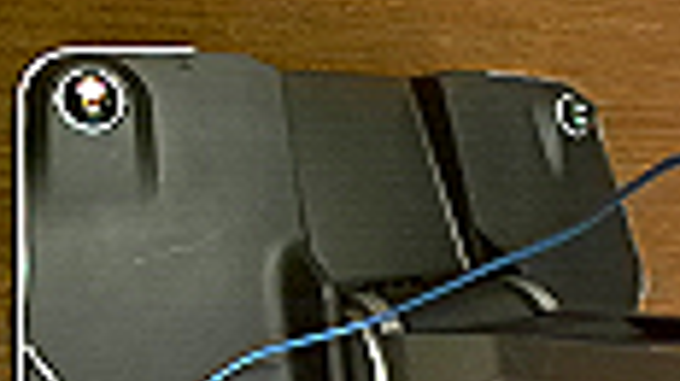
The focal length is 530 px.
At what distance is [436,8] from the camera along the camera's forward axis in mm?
831

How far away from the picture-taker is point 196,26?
2.089 ft

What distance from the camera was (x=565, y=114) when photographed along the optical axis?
2.152 ft

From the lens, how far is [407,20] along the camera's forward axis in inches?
30.54

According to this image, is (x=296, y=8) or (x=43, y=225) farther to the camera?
(x=296, y=8)

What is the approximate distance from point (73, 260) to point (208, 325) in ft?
0.378

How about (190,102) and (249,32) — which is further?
(249,32)

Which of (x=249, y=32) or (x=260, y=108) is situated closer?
(x=260, y=108)

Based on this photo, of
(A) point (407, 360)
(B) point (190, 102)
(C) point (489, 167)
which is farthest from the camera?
(C) point (489, 167)

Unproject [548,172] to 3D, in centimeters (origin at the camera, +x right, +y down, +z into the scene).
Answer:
(23.9, -2.0, 62.6)

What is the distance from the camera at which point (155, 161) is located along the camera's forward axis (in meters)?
0.441

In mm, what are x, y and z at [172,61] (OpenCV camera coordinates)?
(-150, -116, 474)

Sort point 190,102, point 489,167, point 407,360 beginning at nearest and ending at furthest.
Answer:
point 407,360, point 190,102, point 489,167

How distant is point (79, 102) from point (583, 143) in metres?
0.563

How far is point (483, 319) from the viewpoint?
409 mm

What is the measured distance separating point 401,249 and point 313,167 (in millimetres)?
122

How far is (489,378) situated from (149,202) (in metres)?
0.287

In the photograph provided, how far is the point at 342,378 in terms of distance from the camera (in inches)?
15.52

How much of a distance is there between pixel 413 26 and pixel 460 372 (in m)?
0.558

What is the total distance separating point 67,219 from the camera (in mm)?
400

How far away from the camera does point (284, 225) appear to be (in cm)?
46.2

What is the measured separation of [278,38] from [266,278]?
0.345 meters

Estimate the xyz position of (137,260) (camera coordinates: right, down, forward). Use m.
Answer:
(-0.160, 0.056, 0.412)
